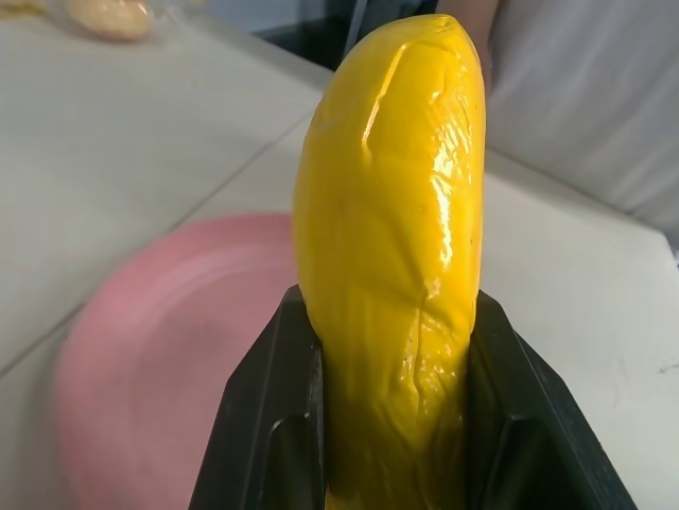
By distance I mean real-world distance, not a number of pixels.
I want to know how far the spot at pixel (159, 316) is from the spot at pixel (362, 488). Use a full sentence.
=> Measured in 3D, the distance from the spot at pixel (159, 316) to the spot at pixel (362, 488) is 167 millimeters.
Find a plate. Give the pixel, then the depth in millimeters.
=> (160, 372), 187 millimeters
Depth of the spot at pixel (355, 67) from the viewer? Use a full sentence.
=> The photo places the spot at pixel (355, 67) at a depth of 73 millimeters.
